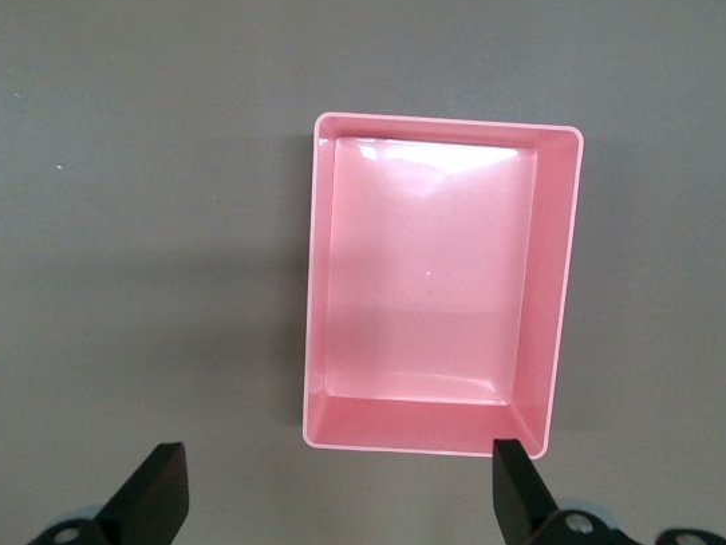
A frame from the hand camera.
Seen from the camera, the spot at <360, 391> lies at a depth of 60.6 centimeters.
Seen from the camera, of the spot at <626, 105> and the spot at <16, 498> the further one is the spot at <16, 498>.
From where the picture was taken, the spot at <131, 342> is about 60.3 centimeters away.
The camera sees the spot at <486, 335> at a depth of 58.7 centimeters.
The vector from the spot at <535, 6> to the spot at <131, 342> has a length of 57.4 centimeters.
